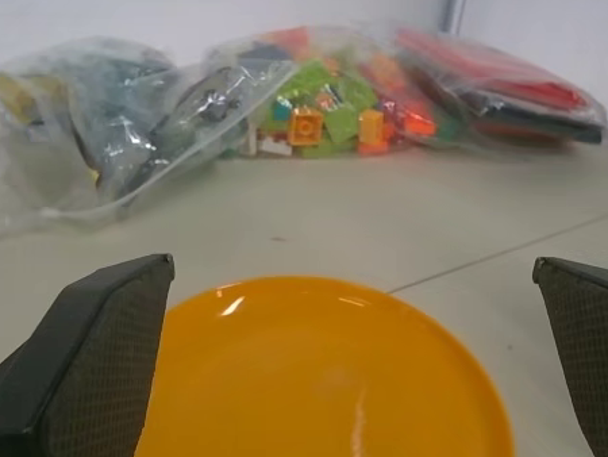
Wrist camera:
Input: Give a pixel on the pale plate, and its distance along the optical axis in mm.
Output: can't see any pale plate
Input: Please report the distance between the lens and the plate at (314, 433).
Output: 259 millimetres
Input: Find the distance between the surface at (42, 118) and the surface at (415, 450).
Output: 380 millimetres
